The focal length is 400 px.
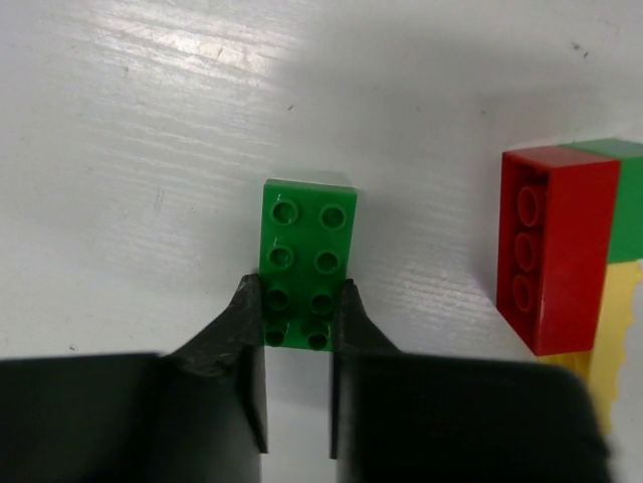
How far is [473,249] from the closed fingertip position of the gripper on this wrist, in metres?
0.07

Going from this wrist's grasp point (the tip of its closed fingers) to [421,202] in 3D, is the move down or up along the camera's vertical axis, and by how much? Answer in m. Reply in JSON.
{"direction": "up", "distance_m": 0.032}

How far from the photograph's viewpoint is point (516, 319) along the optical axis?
144 mm

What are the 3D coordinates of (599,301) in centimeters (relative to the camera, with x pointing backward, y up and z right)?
(-12.4, -1.8, 8.9)

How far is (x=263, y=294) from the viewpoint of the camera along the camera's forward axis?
5.55 inches

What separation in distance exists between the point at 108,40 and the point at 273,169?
0.213 ft

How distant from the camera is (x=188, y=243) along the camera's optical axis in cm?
14.8

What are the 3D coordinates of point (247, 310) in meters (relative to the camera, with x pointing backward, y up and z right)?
(-0.103, -0.017, -0.019)

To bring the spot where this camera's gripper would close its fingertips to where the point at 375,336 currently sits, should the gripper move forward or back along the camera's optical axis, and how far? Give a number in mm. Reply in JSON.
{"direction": "back", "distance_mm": 56}

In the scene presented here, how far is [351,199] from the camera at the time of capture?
0.434ft

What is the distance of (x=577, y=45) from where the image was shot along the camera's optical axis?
0.13m

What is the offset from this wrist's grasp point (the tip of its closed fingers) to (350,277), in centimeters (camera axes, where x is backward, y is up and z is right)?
(-0.4, 0.4, 1.7)

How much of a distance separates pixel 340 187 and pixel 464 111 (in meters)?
0.05

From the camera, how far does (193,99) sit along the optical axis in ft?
0.42

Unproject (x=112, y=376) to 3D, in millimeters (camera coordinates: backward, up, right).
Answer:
(-32, -11, -17)

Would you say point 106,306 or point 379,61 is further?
point 106,306

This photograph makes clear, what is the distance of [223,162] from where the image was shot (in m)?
0.14

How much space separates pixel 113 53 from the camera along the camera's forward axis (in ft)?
0.41

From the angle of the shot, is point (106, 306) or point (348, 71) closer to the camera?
point (348, 71)

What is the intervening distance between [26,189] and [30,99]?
32 millimetres

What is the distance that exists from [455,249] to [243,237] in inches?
3.16

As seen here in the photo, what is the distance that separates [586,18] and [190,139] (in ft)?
0.44

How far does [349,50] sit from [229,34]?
3.8 centimetres

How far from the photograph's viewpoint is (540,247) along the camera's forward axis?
12.6 cm

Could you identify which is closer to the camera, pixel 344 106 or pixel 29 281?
pixel 344 106
